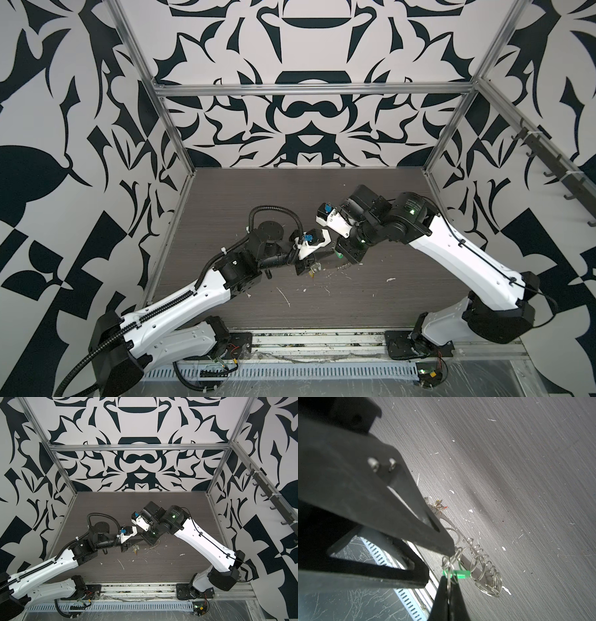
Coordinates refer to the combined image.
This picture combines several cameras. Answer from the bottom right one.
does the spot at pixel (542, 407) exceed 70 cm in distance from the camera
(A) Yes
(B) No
(B) No

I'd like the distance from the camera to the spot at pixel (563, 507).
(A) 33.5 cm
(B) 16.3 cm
(A) 33.5 cm

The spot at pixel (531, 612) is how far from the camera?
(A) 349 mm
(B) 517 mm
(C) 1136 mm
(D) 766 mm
(A) 349 mm

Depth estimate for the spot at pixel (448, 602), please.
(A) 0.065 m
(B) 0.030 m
(A) 0.065 m

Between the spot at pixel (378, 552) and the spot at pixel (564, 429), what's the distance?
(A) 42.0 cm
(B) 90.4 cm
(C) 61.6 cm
(C) 61.6 cm

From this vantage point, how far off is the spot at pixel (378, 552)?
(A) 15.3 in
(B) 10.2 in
(A) 15.3 in

